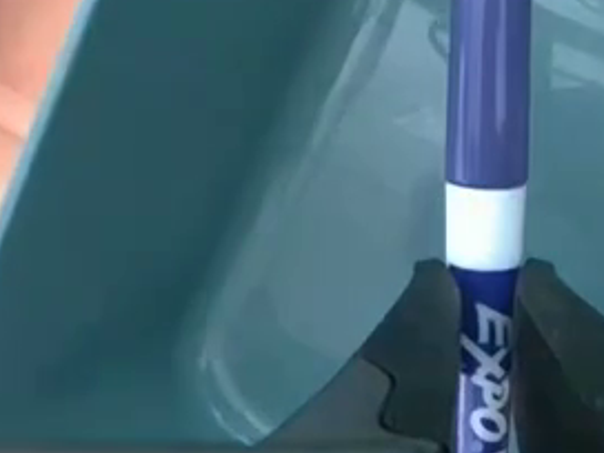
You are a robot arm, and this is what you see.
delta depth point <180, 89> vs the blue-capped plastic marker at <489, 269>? 6.1 cm
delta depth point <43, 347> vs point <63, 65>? 3.4 cm
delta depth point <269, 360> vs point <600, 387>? 14.0 cm
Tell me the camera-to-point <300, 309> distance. 20.0 cm
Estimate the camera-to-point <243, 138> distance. 18.1 cm
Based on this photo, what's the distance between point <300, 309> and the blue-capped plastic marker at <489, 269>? 11.0 cm
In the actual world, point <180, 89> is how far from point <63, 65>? 3.0 cm
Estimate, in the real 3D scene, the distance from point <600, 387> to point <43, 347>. 12.8 cm
